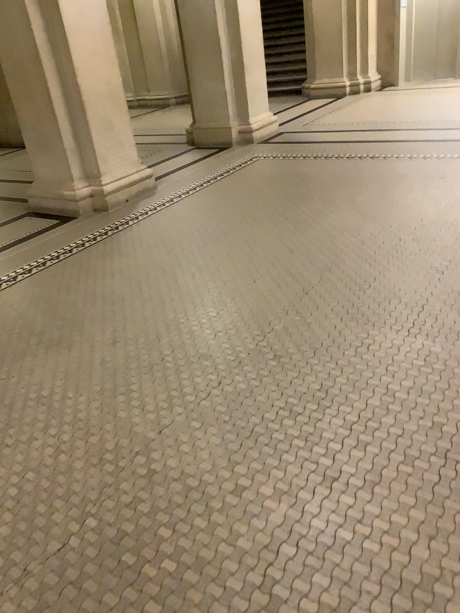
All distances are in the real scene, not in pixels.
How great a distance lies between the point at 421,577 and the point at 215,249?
101 inches

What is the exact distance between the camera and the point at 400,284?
8.95 ft

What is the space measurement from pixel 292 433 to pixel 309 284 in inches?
47.7

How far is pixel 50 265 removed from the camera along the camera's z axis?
3711 millimetres

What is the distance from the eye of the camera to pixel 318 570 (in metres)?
1.37

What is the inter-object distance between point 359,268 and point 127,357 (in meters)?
1.45

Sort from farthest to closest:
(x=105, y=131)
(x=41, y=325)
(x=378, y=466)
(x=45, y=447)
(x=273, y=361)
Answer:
1. (x=105, y=131)
2. (x=41, y=325)
3. (x=273, y=361)
4. (x=45, y=447)
5. (x=378, y=466)

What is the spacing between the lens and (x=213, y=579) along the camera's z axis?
1.38m

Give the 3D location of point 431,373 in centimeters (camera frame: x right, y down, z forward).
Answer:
(81, 29, 203)

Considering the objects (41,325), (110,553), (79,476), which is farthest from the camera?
(41,325)

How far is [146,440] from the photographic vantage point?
1.91 m

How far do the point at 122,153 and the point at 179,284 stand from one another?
7.67 feet

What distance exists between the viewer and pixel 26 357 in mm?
2590

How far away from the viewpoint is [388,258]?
3049 mm

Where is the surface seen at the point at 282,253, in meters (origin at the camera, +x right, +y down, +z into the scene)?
(0.35, -0.30, 3.34)

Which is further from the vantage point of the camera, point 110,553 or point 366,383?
point 366,383

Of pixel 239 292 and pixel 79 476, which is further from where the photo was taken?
pixel 239 292

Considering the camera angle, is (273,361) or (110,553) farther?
(273,361)

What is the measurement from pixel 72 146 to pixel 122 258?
158 centimetres

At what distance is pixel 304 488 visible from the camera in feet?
5.31

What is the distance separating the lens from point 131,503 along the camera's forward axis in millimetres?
1655

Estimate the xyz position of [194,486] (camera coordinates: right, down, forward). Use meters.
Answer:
(-0.12, 0.62, 1.68)

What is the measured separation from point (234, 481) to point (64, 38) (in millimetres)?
4003
